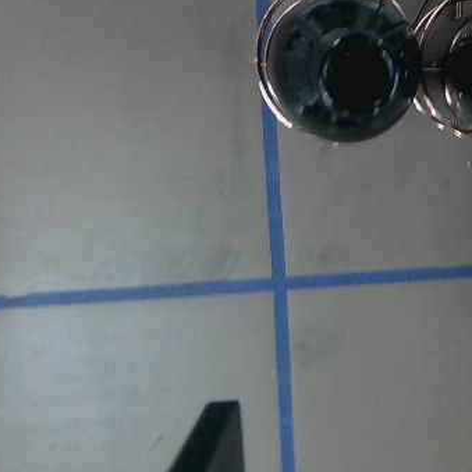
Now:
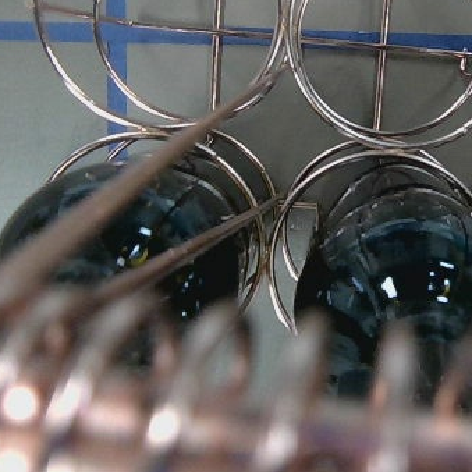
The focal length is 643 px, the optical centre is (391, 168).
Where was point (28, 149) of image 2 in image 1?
[196, 36]
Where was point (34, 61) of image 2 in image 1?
out of view
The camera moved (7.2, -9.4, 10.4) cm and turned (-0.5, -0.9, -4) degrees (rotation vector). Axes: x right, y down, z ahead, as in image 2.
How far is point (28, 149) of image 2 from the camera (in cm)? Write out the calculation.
In image 1: (196, 36)
Lens distortion: small
Without the rotation = (196, 36) rotated by (0.5, 0.9, 4) degrees = (216, 18)
Parallax in x = 216 - 28 = 188 px
Pixels from centre = 216 - 391 = -175 px
Depth = (focal length * move right - pixels from centre * move ahead) / parallax = (643 * 7.2 - (-175) * 10.4) / 188 = (4629.6 - (-1820)) / 188 = 6449.6 / 188 = 34.3 cm
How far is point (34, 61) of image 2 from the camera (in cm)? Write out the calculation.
In image 1: out of view, so can't triangulate
Depth: about 33.3 cm
